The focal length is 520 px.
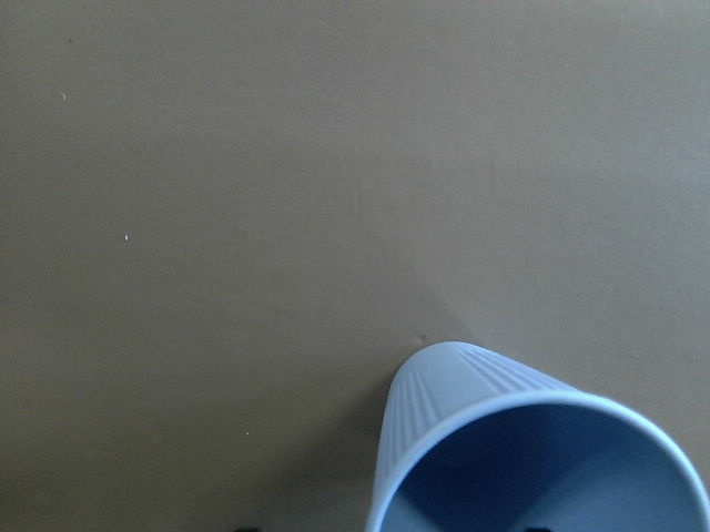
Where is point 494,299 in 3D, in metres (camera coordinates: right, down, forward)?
(0.060, 0.013, 0.224)

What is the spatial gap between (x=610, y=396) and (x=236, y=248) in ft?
0.578

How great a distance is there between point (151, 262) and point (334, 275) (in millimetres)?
79

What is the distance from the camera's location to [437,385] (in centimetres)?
19.3

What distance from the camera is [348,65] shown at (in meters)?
0.217

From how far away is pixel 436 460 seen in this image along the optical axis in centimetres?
22.6

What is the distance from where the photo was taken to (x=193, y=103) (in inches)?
8.55

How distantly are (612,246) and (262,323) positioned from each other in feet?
0.510

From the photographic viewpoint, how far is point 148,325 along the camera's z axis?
0.735 feet

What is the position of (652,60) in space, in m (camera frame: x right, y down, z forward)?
(0.126, -0.088, 0.217)

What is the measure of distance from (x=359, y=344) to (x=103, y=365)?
11.2 cm

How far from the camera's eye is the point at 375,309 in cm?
22.4

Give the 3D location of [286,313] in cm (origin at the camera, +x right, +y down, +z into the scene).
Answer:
(-3.0, 1.9, 22.4)

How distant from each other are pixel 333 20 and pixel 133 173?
106mm

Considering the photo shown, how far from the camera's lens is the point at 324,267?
0.223m

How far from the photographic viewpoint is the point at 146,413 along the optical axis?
227mm

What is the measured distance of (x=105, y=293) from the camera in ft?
0.731

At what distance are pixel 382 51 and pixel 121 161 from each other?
0.392 feet
